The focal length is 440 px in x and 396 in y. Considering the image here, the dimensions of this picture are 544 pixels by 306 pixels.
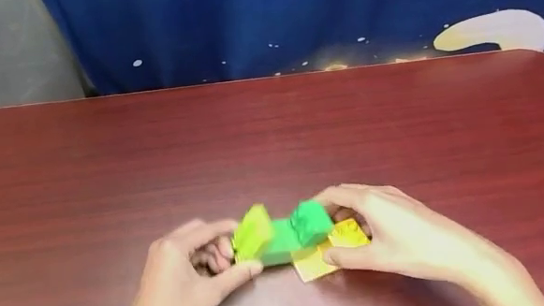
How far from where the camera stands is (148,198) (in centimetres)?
48.3

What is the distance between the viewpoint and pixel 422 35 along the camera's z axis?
1.934 ft

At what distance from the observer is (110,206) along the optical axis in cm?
47.1

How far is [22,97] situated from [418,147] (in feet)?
1.61

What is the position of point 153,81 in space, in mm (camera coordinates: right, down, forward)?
(-155, -103, 561)

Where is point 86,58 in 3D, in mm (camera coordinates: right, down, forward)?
(-221, -124, 492)

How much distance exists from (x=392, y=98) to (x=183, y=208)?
0.30 metres

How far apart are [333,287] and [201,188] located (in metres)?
0.17

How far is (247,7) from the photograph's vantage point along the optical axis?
0.47 m

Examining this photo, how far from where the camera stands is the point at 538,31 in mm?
615

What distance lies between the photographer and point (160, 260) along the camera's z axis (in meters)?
0.37

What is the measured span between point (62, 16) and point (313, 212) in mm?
332

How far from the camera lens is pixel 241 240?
40.6 centimetres

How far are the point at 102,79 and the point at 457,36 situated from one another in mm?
460

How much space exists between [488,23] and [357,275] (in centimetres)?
38.3

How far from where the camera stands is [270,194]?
505mm

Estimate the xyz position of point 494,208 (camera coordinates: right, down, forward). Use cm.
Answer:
(22.1, 5.9, 51.6)

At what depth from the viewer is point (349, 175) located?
0.52 m
